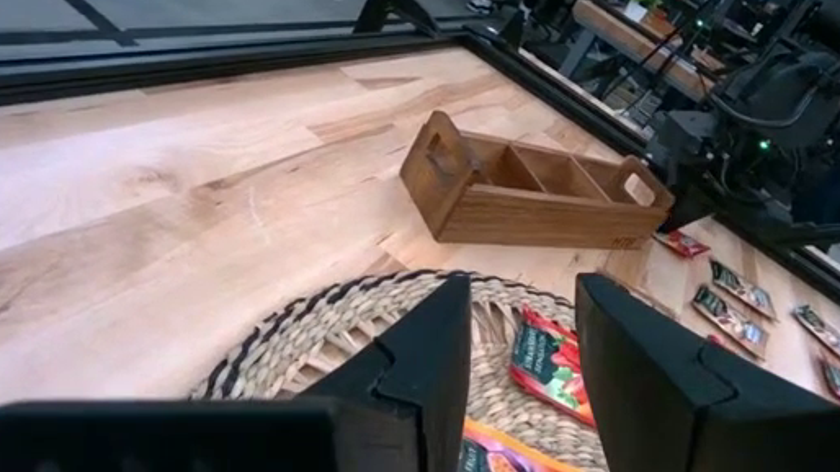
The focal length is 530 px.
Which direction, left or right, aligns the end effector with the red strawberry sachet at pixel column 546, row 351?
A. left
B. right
B. right
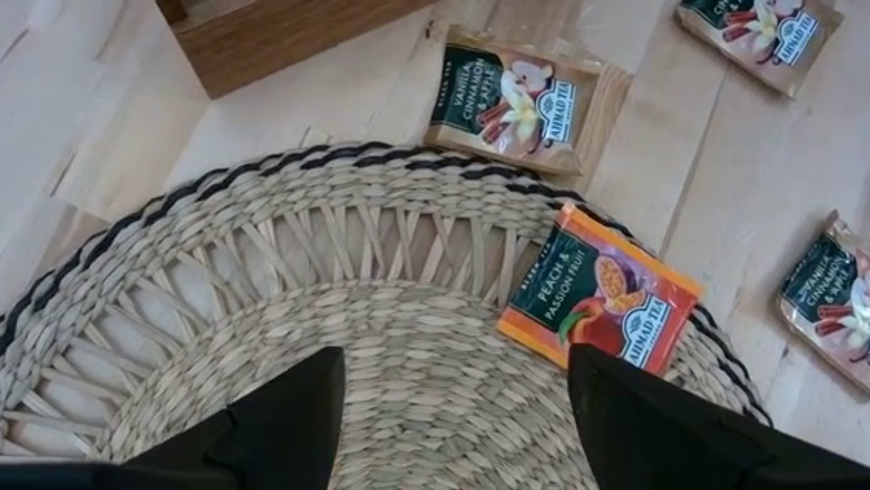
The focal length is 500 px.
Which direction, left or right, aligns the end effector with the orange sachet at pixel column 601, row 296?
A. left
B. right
B. right
